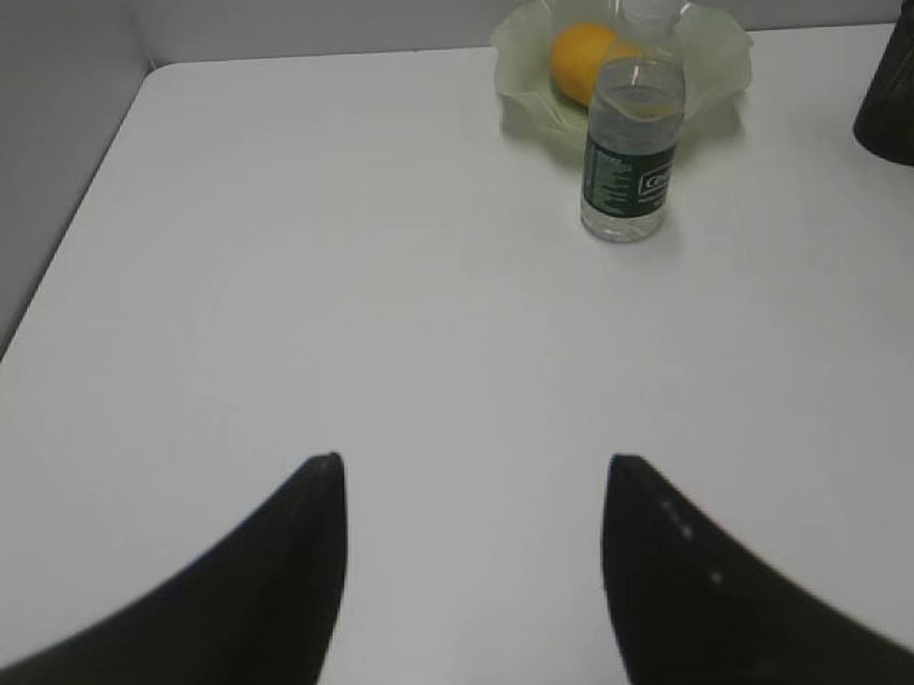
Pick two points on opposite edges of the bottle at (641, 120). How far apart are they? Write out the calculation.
True size ≈ 5.6 cm
Opposite edges: (589, 115), (680, 124)
Size in pixels = √((680 - 589)² + (124 - 115)²) = 91 px
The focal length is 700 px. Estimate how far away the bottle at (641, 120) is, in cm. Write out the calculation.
Depth = focal length × true size / size in pixels = 700 × 5.6 / 91 = 43.1 cm
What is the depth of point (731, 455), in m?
0.38
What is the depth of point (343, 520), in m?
0.12
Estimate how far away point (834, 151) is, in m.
0.56
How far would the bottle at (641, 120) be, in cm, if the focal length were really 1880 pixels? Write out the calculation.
Depth = focal length × true size / size in pixels = 1880 × 5.6 / 91 = 115.7 cm
